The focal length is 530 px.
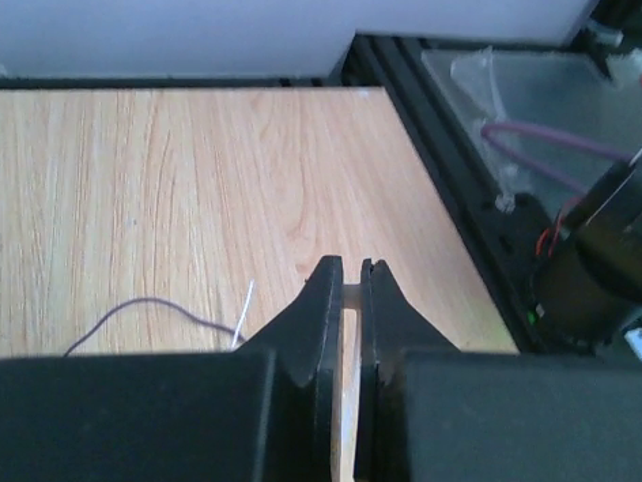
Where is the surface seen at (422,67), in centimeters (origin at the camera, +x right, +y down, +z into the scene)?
(9.9, -16.9, 50.4)

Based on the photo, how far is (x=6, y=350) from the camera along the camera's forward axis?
10.78 inches

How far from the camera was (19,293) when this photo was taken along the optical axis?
0.957ft

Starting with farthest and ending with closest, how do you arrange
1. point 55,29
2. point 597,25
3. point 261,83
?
point 597,25 > point 261,83 > point 55,29

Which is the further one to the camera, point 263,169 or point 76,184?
point 263,169

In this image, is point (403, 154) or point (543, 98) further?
point (543, 98)

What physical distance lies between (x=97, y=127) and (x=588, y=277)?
331 mm

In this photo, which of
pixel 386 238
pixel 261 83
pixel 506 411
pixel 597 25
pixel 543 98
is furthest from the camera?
pixel 597 25

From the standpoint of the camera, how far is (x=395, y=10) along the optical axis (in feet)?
1.657

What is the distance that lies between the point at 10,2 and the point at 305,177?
254 millimetres

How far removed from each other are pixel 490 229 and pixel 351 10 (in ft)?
0.831

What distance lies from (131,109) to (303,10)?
0.188 meters

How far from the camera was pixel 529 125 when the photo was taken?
0.472m

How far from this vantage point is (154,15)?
1.428ft

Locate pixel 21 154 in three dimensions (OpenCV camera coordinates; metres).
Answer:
(-0.189, -0.055, 0.343)

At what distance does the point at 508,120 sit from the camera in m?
0.478

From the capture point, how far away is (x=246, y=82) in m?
0.481

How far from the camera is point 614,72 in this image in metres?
0.583

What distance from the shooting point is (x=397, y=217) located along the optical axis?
1.263ft

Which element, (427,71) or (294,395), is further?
(427,71)

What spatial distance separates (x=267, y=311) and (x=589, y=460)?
0.293 m

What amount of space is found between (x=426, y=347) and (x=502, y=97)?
1.561 ft

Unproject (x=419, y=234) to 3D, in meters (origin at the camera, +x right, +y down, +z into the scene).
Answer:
(0.071, -0.005, 0.379)
